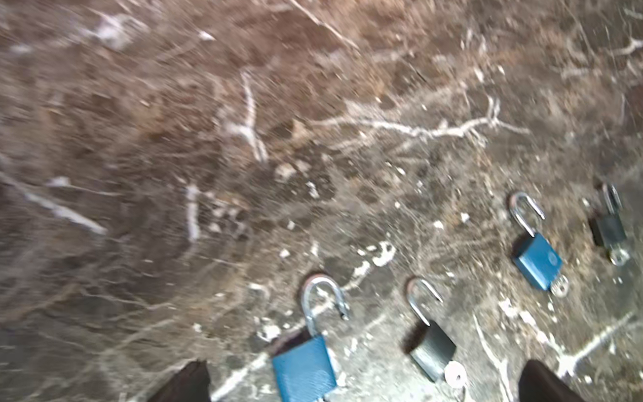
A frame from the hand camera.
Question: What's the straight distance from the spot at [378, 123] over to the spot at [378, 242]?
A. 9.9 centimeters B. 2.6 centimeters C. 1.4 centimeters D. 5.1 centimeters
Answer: A.

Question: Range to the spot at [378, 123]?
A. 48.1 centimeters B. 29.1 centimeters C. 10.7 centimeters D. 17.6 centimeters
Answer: B.

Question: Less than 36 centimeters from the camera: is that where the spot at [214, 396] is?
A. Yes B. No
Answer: A.

